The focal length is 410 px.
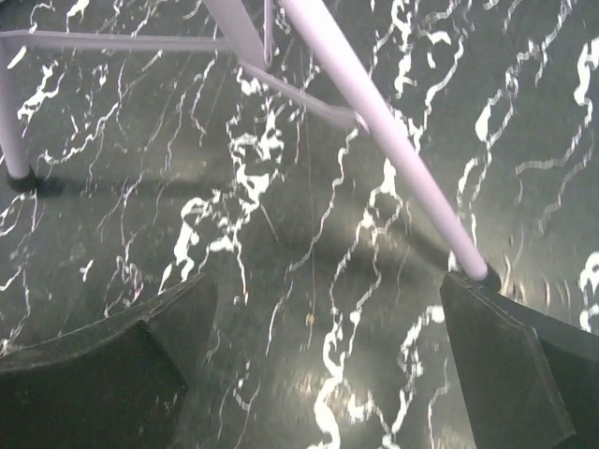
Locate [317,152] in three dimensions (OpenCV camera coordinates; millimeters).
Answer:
(14, -55, 309)

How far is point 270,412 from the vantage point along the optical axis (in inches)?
11.03

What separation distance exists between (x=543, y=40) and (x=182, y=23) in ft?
0.959

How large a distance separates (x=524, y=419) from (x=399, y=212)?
0.697 ft

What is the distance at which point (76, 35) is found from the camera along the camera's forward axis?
14.75 inches

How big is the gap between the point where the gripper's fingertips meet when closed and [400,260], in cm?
14.6

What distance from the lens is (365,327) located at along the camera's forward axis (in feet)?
0.907

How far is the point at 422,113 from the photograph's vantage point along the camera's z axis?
0.972ft

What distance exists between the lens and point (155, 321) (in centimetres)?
10.1

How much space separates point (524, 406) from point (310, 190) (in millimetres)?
235

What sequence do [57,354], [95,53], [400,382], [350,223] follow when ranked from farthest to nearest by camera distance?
1. [95,53]
2. [350,223]
3. [400,382]
4. [57,354]

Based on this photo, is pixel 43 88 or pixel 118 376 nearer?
pixel 118 376

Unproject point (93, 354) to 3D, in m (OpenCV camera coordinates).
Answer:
(-0.038, 0.024, 0.078)

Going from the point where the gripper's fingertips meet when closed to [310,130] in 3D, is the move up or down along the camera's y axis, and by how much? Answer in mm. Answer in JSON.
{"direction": "up", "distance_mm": 91}

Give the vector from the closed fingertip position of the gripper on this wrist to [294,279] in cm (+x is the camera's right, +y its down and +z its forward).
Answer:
(-0.8, 2.0, 14.5)

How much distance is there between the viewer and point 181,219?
0.323m

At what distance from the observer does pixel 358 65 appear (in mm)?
159

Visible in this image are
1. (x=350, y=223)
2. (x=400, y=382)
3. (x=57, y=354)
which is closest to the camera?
(x=57, y=354)

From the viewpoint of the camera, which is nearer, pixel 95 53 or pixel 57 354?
pixel 57 354

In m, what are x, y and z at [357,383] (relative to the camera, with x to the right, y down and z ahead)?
(0.039, 0.108, 0.271)

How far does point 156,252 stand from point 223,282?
0.060m

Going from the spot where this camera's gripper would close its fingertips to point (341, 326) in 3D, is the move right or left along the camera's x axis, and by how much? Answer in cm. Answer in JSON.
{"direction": "right", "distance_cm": 2.4}

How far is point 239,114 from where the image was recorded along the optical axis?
32.9cm

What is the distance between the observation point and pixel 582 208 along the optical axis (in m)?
0.259

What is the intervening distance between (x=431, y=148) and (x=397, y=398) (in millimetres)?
177

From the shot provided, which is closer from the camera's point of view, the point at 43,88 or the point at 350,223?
the point at 350,223

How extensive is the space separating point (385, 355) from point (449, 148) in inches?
6.07
